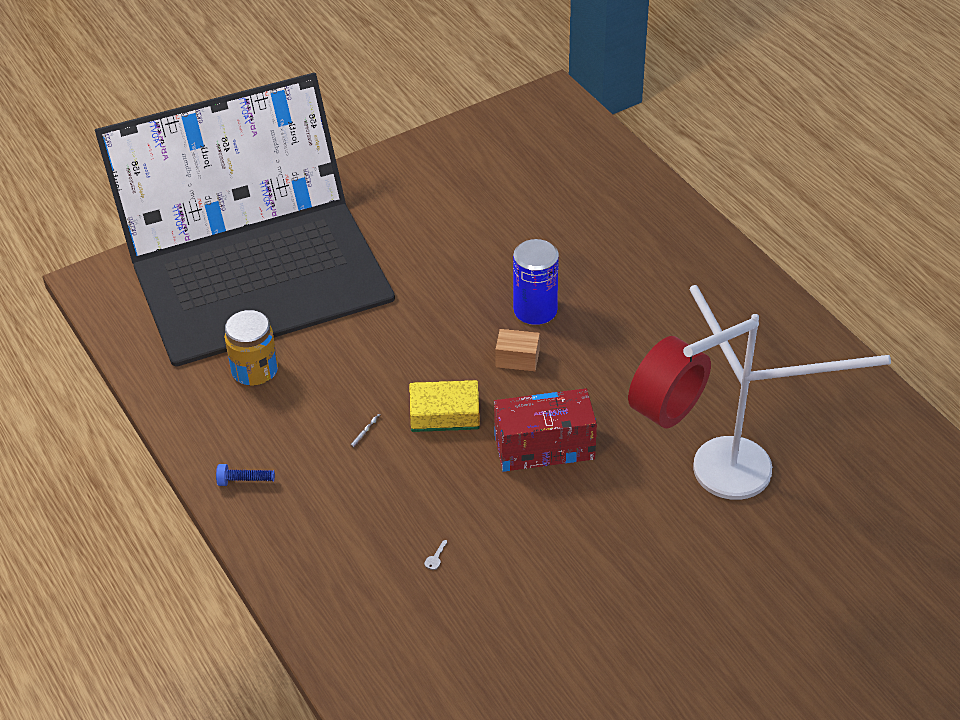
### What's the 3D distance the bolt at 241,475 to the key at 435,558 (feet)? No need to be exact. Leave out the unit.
1

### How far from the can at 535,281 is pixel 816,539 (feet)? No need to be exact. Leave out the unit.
2

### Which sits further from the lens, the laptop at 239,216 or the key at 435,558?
laptop

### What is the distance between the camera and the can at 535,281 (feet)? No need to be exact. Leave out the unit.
8

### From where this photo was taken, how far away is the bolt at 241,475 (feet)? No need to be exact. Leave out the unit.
7

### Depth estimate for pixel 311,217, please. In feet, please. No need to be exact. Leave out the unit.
9

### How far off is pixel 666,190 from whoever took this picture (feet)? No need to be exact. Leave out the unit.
9

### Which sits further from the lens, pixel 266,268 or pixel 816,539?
pixel 266,268

